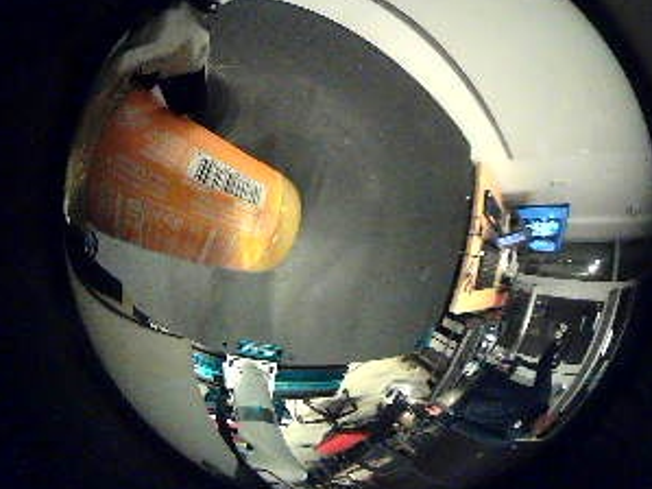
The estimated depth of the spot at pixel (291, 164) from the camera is 28.4 centimetres.
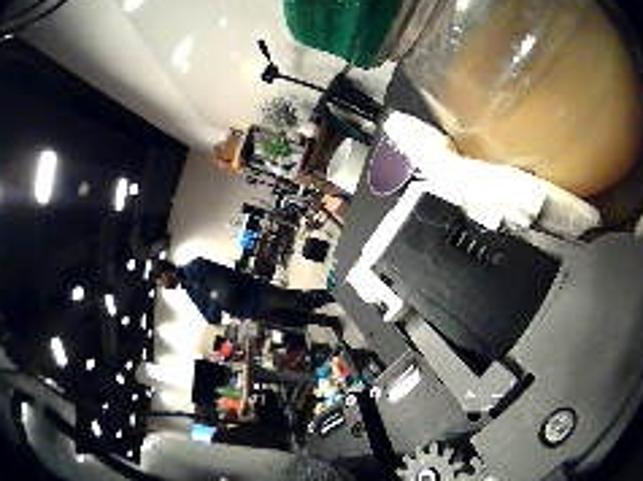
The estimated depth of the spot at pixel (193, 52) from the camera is 81.6 centimetres.
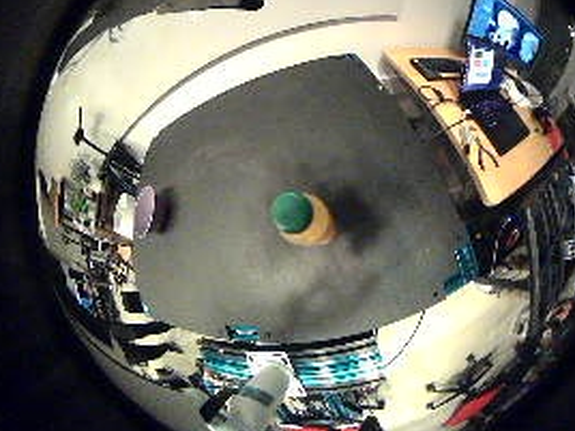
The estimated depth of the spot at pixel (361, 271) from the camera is 30.9 centimetres.
